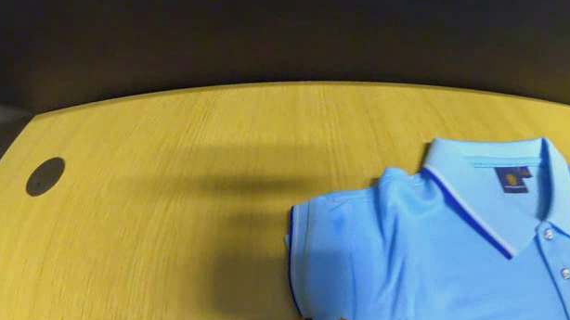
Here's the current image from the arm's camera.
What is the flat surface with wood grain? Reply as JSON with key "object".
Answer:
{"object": "table"}
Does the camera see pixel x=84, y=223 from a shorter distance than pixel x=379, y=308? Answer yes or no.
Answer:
no
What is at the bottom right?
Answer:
A light blue polo shirt
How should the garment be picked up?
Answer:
Pinch a fold of the fabric gently and lift slowly so it doesn't snag or bunch up.
